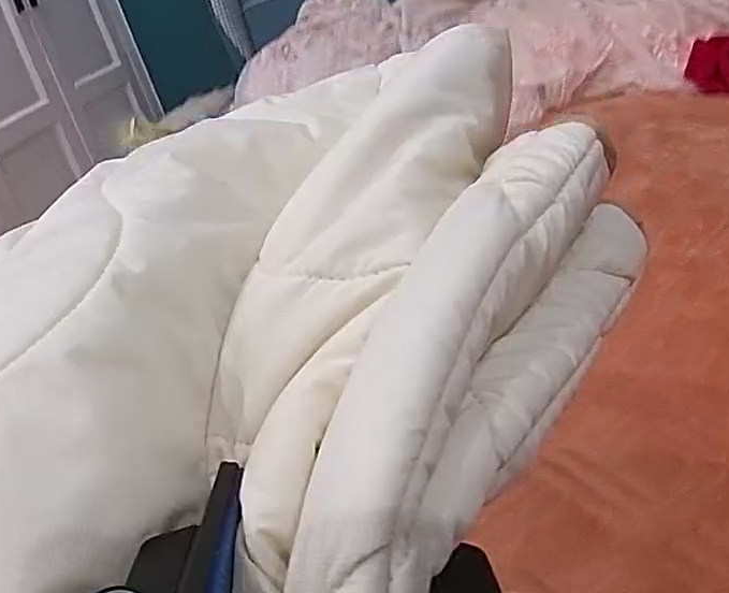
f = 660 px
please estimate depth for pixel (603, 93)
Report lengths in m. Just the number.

1.128

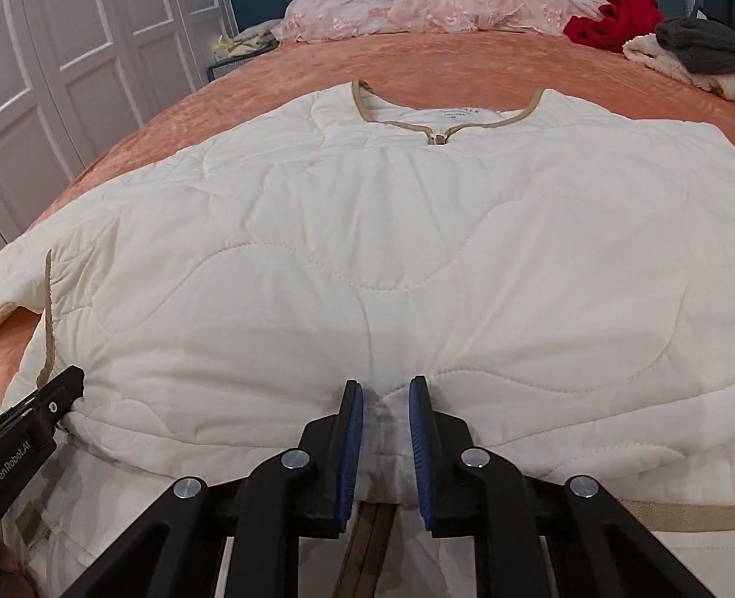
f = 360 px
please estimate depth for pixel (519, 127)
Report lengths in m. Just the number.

0.224

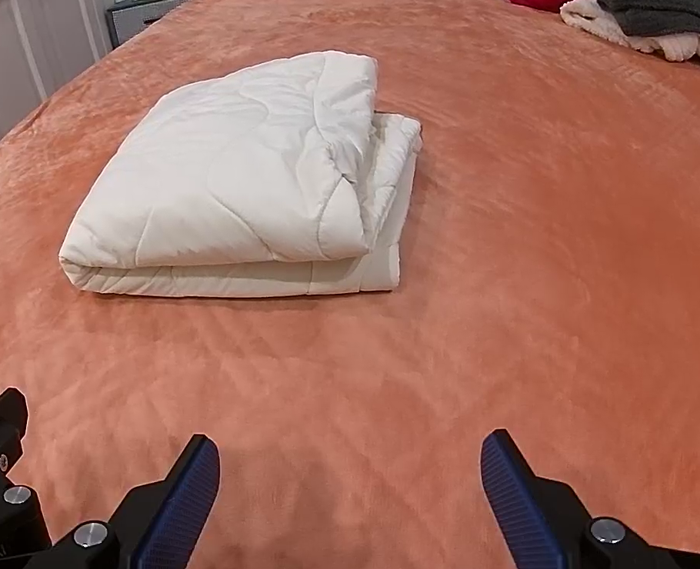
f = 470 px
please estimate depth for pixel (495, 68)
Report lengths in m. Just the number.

0.708

